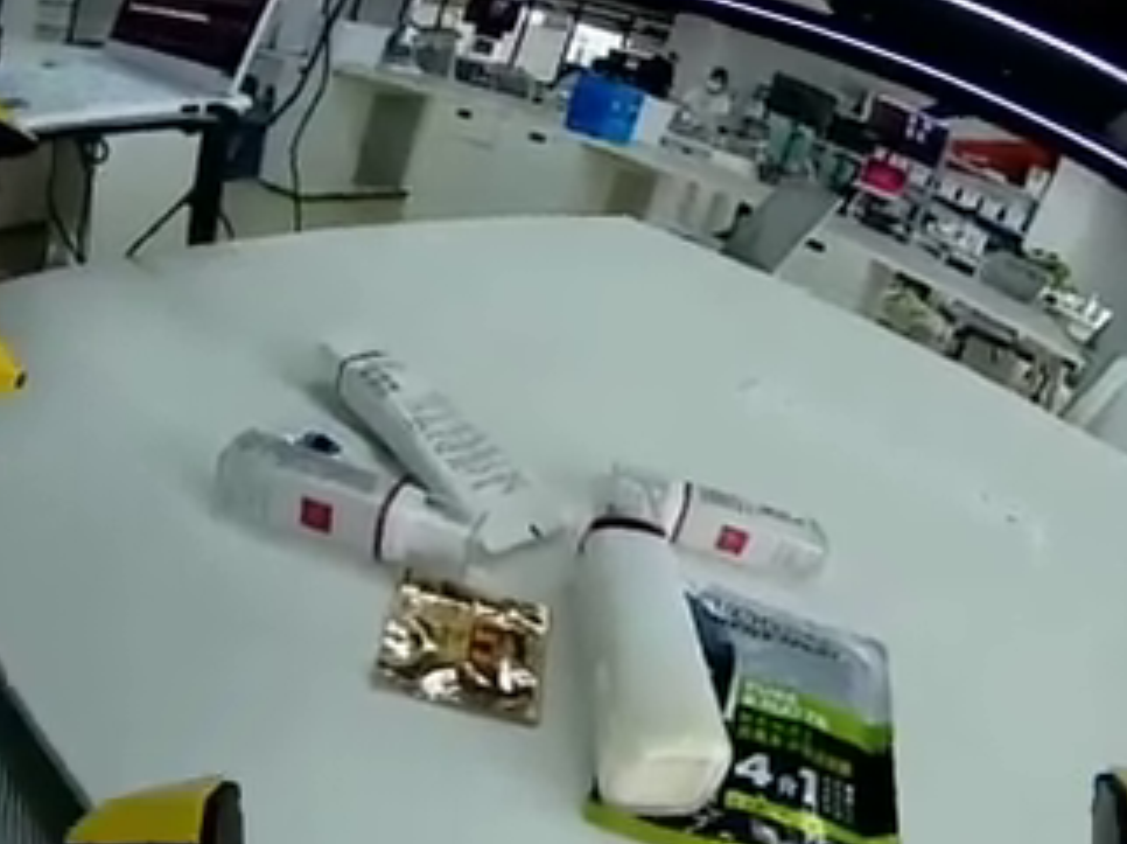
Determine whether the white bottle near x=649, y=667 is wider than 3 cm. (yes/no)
yes

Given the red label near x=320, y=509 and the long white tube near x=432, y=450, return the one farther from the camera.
the long white tube

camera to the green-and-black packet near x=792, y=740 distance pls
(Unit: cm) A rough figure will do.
28 cm

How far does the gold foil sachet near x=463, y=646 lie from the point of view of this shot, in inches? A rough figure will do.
11 in

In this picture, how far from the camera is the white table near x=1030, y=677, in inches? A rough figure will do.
15 in

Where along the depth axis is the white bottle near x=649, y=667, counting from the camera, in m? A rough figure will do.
0.24 m

